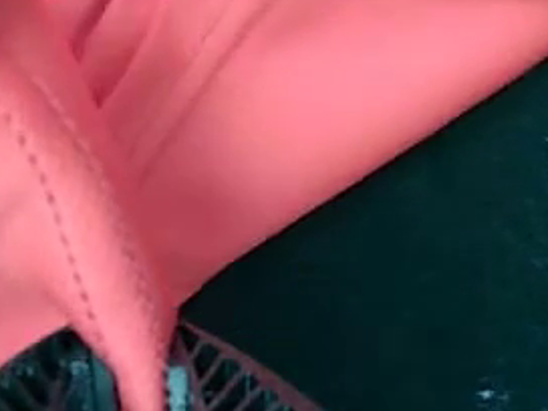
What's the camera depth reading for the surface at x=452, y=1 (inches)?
about 7.1 inches
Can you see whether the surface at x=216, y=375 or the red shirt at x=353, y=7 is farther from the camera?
the red shirt at x=353, y=7
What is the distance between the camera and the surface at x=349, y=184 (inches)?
about 7.8 inches
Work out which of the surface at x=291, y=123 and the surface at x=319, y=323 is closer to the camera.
the surface at x=291, y=123
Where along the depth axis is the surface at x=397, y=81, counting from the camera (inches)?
about 7.3 inches
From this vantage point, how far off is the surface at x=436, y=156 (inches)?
about 8.1 inches
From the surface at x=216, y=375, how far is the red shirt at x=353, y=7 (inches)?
about 3.4 inches
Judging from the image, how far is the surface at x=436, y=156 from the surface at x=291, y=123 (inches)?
about 1.5 inches
